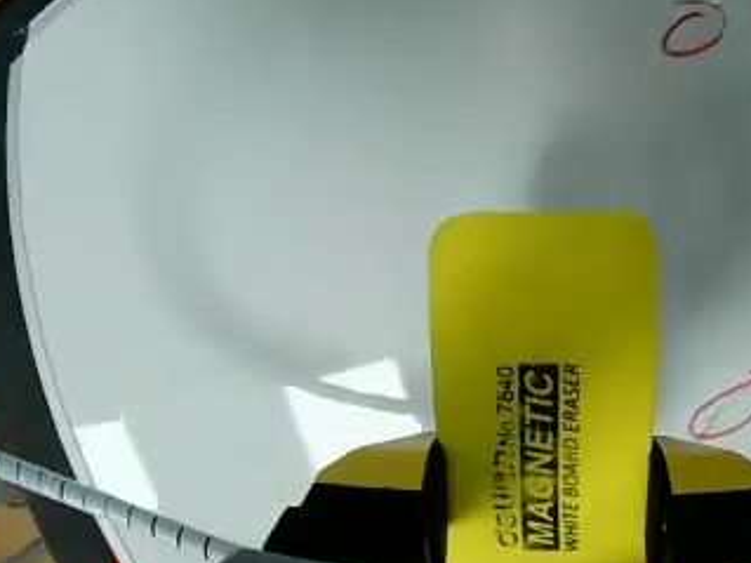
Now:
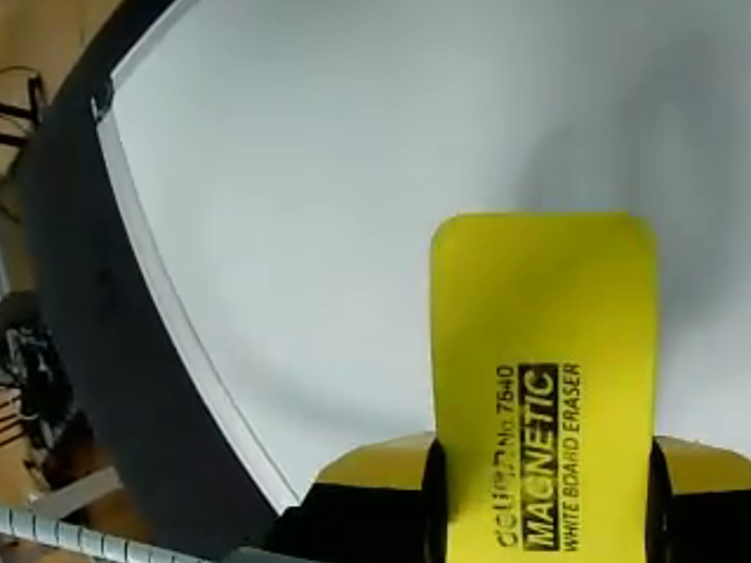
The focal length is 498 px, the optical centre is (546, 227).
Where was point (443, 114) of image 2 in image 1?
[196, 168]
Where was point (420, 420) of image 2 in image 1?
[140, 397]
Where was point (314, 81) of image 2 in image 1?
[132, 102]
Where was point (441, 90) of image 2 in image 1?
[200, 147]
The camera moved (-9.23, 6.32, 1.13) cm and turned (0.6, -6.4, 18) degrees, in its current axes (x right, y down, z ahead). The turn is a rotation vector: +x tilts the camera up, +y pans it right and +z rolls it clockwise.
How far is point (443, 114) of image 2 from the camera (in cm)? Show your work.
Same point in image 1: (196, 168)
Lens distortion: too large to triangulate
Depth: about 17.8 cm
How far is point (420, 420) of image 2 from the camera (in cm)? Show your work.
Same point in image 1: (140, 397)
Lens distortion: too large to triangulate
Depth: about 17.5 cm
